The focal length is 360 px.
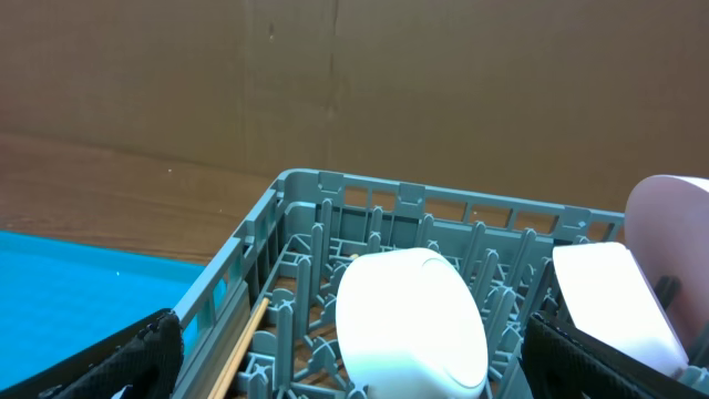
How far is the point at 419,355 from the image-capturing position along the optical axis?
0.19 meters

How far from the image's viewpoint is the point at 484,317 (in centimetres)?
35.5

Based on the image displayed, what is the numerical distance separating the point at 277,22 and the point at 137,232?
1.196 ft

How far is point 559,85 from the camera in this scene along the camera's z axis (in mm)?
524

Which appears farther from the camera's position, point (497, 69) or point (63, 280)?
point (497, 69)

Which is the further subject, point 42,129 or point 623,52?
point 42,129

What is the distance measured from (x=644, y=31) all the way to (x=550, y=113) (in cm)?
14.9

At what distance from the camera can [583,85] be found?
0.52 m

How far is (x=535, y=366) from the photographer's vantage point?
89 mm

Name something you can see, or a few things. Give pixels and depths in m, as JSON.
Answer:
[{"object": "bowl", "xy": [410, 316], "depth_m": 0.201}]

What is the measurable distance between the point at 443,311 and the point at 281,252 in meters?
0.23

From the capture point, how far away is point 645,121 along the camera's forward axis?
52.5cm

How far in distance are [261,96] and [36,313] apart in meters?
0.42

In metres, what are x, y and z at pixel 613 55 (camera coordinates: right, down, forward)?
(0.367, -0.199, 0.499)

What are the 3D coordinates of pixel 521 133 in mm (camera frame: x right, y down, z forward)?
(265, -100, 559)

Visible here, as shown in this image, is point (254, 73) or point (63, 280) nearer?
point (63, 280)

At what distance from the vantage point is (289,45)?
0.56 metres

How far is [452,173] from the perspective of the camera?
60.2 cm
